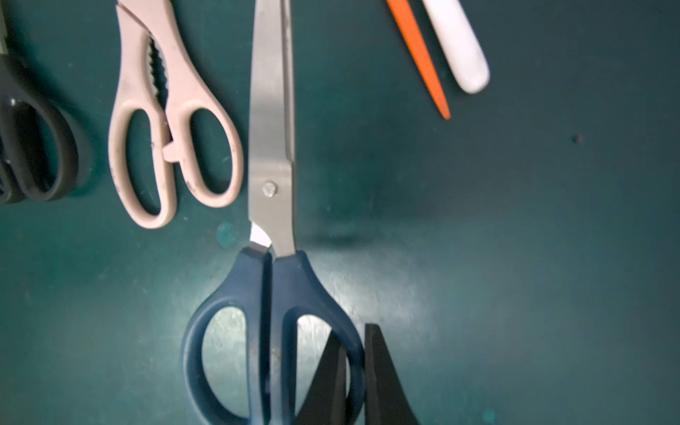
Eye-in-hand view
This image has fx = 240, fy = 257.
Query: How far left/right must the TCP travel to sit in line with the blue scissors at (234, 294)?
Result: 4.3 cm to the left
